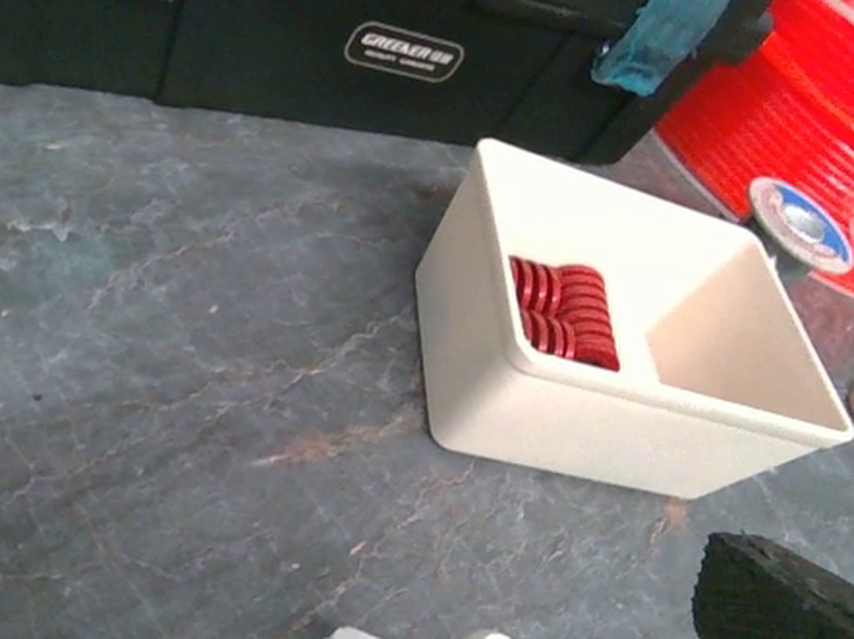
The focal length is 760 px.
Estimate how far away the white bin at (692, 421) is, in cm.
29.1
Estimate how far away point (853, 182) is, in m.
0.45
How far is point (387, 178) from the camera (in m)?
0.39
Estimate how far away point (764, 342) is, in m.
0.31
